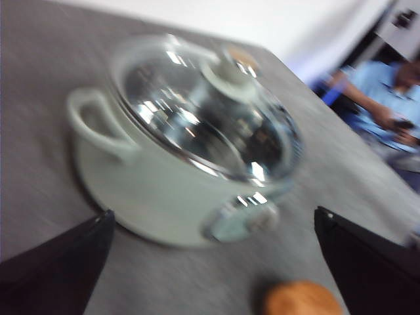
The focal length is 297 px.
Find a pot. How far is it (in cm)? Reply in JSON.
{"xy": [165, 176], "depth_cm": 25.2}
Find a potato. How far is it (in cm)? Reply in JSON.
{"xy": [302, 299], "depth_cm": 31.9}
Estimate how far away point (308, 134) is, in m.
0.750
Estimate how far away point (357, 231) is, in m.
0.105
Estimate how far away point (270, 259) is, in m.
0.399
